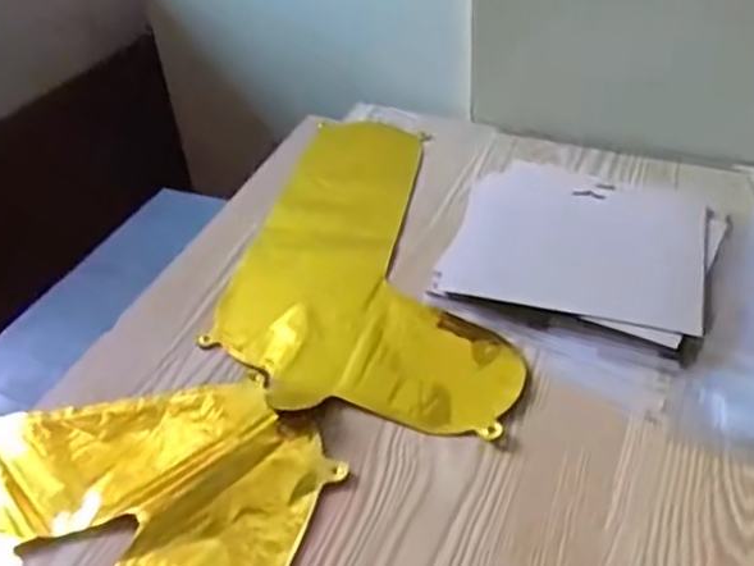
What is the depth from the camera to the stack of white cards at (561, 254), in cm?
64.5
